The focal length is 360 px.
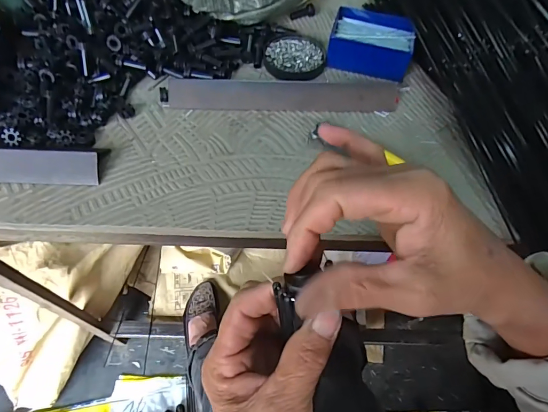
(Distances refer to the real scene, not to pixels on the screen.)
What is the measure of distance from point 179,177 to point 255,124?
11.6 cm

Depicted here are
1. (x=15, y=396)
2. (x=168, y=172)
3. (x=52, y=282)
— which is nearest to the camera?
(x=168, y=172)

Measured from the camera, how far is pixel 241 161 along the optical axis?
0.412 meters

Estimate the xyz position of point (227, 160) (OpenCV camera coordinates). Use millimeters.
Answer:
(-53, -52, 411)

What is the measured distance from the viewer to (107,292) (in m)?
0.910

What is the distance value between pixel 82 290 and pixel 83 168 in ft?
1.946

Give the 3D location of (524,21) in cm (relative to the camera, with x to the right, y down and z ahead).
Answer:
(30.8, -22.6, 44.2)

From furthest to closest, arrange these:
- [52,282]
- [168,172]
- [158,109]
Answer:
[52,282] → [158,109] → [168,172]

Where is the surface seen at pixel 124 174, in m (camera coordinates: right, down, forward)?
(-0.164, -0.034, 0.395)

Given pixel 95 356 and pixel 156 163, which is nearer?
pixel 156 163

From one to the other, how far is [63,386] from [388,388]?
88.5 centimetres

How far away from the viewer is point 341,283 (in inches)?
5.85

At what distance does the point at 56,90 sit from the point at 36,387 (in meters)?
0.876

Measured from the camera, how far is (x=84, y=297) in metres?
0.865

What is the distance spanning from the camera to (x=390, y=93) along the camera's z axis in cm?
46.8

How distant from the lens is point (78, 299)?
85.5 centimetres

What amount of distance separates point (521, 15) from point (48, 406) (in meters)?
1.289

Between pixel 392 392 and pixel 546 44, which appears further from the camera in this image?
pixel 392 392

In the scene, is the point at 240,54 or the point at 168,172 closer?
the point at 168,172

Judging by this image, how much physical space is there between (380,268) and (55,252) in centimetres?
71.3

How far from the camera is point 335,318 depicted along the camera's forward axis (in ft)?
0.580

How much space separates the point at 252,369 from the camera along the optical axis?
18.9 cm

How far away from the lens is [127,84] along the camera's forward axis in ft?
1.534
